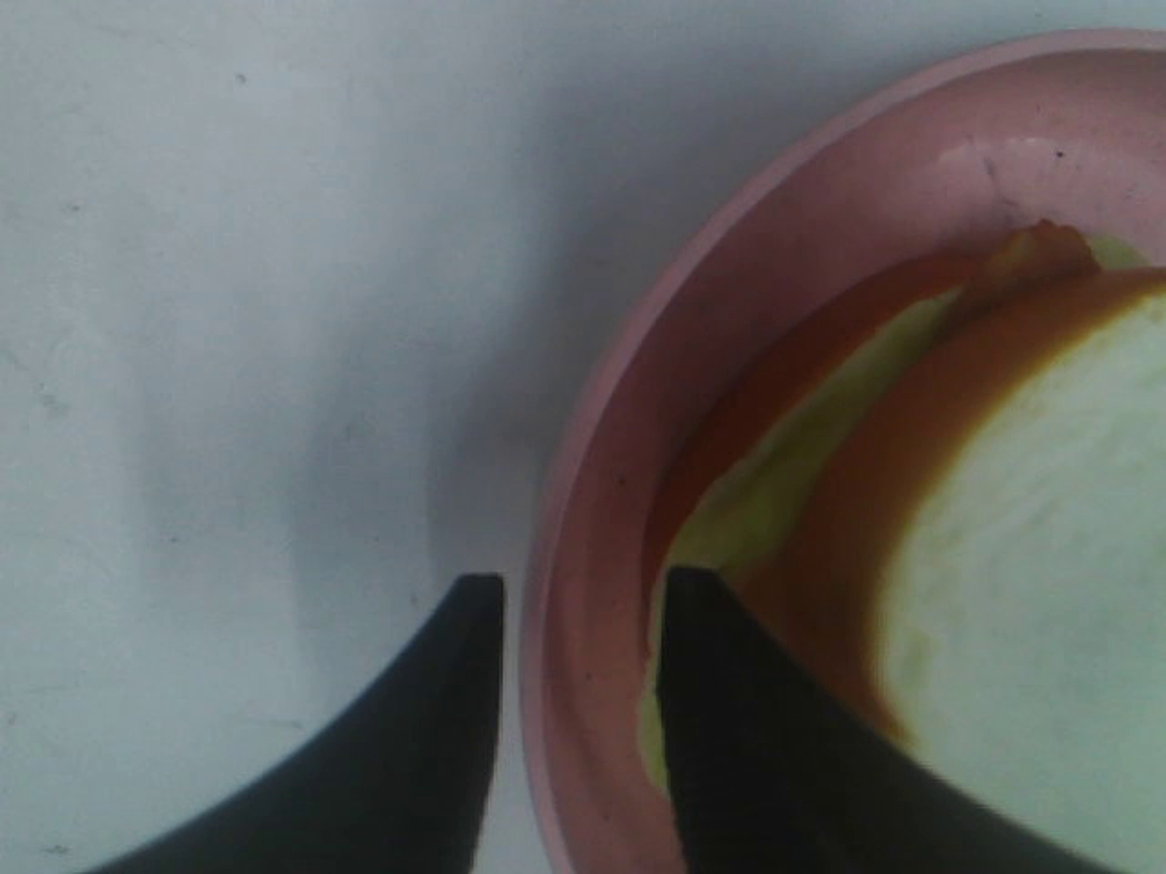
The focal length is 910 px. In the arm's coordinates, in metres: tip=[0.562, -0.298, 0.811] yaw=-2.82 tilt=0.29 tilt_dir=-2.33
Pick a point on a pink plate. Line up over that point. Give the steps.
Pink plate: pixel (602, 548)
Going straight down, the gripper lands at: (538, 563)
Error right in the image ≈ 0.015 m
Error up in the image ≈ -0.004 m
Image right, in the arm's axes = (cos(yaw), sin(yaw)) = (cos(-2.82), sin(-2.82)) = (-0.949, -0.316)
Image up, in the arm's axes = (-sin(yaw), cos(yaw)) = (0.316, -0.949)
Move = error right × image right + error up × image up = 0.015 × (-0.949, -0.316) + (-0.004) × (0.316, -0.949) = (-0.015, -0.001) m
New position = tip + move = (0.562, -0.298) + (-0.015, -0.001) = (0.547, -0.299) m
Length of the move = √((-0.015)² + (-0.001)²) = 0.015 m
Already lined up (within 0.02 m)? 0.015 < 0.02, so yes
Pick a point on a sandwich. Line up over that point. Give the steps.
Sandwich: pixel (1021, 548)
Going straight down, the gripper lands at: (538, 563)
Error right in the image ≈ 0.070 m
Error up in the image ≈ 0.005 m
Image right, in the arm's axes = (cos(yaw), sin(yaw)) = (cos(-2.82), sin(-2.82)) = (-0.949, -0.316)
Image up, in the arm's axes = (-sin(yaw), cos(yaw)) = (0.316, -0.949)
Move = error right × image right + error up × image up = 0.070 × (-0.949, -0.316) + 0.005 × (0.316, -0.949) = (-0.065, -0.027) m
New position = tip + move = (0.562, -0.298) + (-0.065, -0.027) = (0.497, -0.325) m
Length of the move = √((-0.065)² + (-0.027)²) = 0.070 m
Already lined up (within 0.02 m)? 0.070 ≥ 0.02, so no
